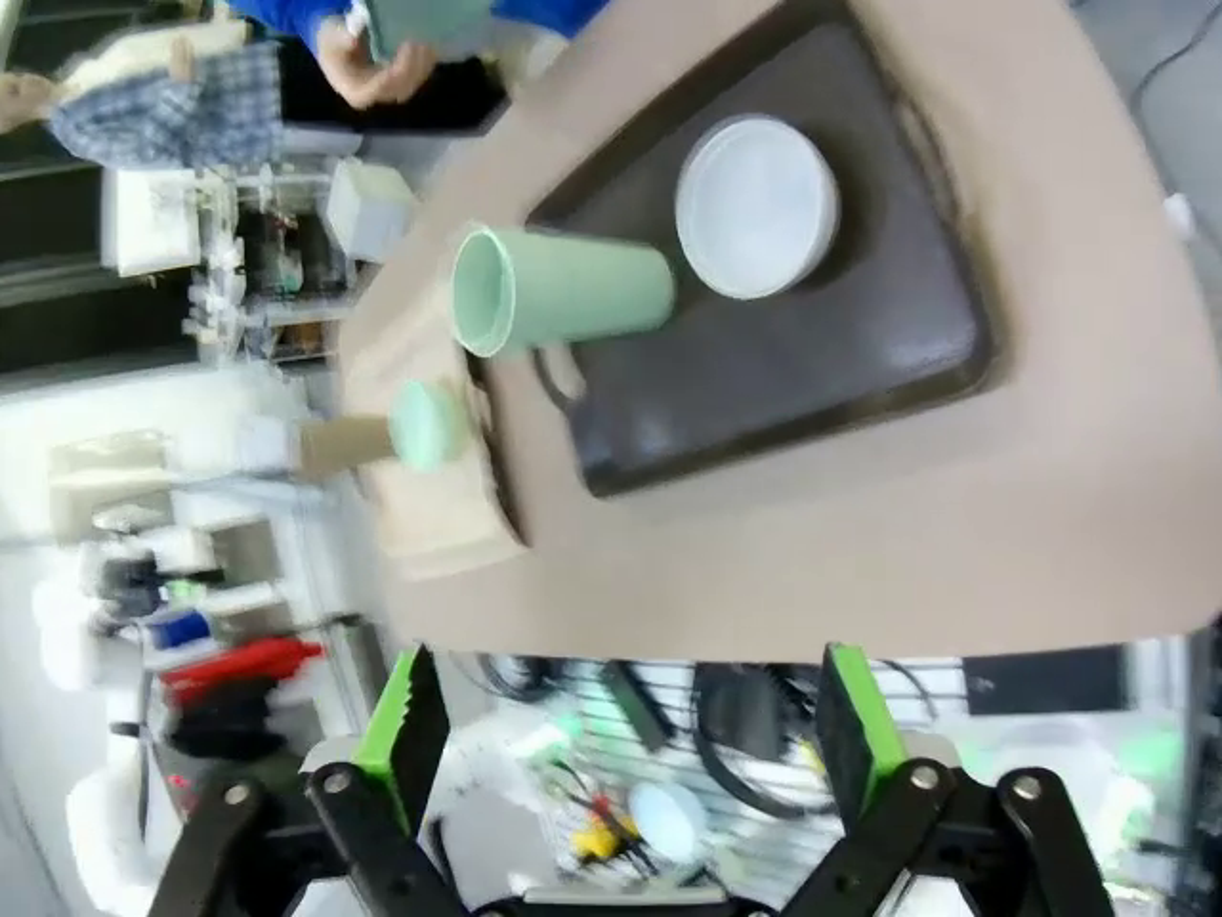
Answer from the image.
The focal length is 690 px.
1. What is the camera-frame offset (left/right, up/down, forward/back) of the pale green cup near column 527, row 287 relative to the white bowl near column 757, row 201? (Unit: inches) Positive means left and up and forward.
6.1, -2.7, -0.8
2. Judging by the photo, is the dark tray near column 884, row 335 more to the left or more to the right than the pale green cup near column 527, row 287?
right
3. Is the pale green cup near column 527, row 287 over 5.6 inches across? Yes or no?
No
